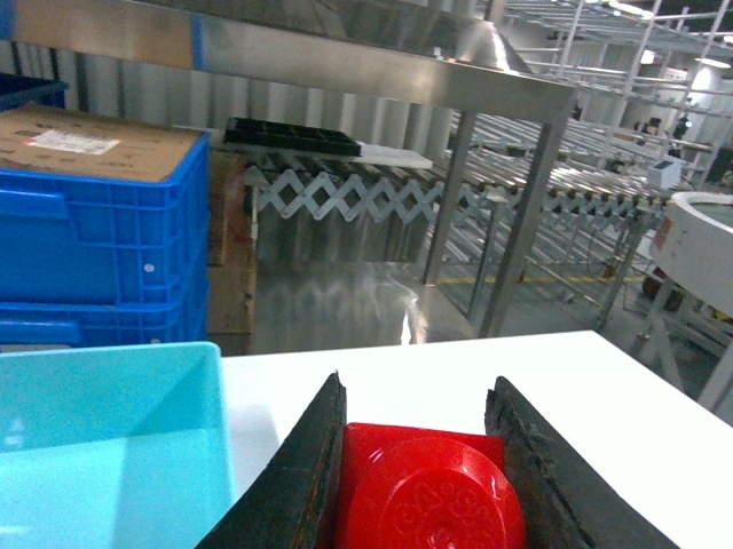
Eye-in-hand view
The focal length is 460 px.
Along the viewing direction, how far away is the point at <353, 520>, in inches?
3 inches
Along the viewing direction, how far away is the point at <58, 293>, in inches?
22 inches
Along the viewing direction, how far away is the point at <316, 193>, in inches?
62 inches
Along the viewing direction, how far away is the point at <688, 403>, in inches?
27 inches
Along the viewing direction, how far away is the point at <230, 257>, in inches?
42 inches
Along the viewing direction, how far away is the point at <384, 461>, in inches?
3 inches
